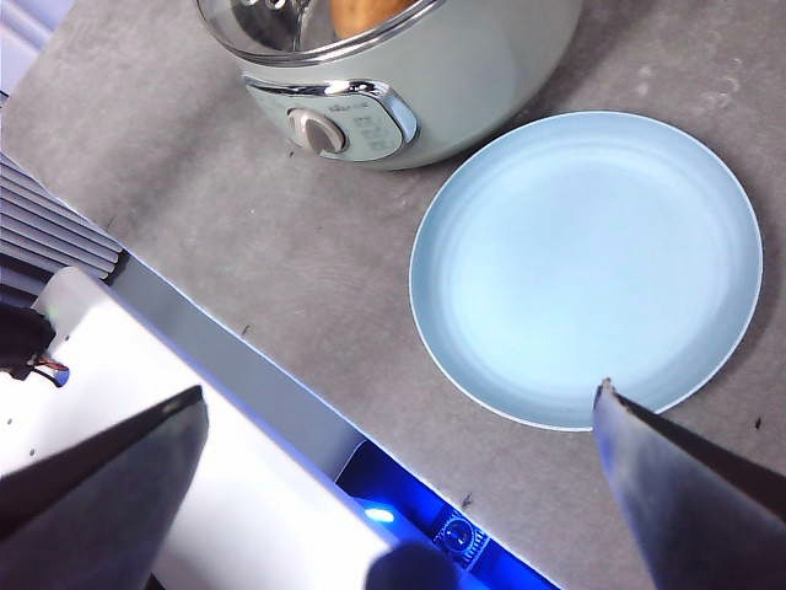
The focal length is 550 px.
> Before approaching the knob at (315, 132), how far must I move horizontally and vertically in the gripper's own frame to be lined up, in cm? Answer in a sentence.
The in-plane displacement from the gripper axis to the knob at (315, 132) amounts to 5.5cm to the left and 4.1cm up.
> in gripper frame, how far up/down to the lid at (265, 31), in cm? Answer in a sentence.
For the arm to point straight at the lid at (265, 31), its up/down shift in gripper coordinates is 10.2cm up.
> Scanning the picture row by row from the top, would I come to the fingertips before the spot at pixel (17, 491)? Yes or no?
Yes.
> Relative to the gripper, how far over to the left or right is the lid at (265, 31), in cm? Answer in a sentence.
The left-right offset of the lid at (265, 31) with respect to the end effector is 9.2cm to the left.
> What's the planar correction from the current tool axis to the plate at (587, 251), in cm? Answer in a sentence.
The in-plane displacement from the gripper axis to the plate at (587, 251) amounts to 11.6cm to the right and 2.8cm down.
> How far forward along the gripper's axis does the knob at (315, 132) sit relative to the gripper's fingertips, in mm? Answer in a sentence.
The knob at (315, 132) lies ahead of the gripper tips, along the gripper axis, by 249mm.
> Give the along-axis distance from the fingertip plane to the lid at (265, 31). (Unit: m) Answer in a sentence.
Depth-wise, along the approach, the lid at (265, 31) lies in front of the fingers by 0.303m.
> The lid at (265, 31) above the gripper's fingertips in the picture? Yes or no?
Yes.
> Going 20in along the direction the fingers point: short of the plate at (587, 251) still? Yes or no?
No.
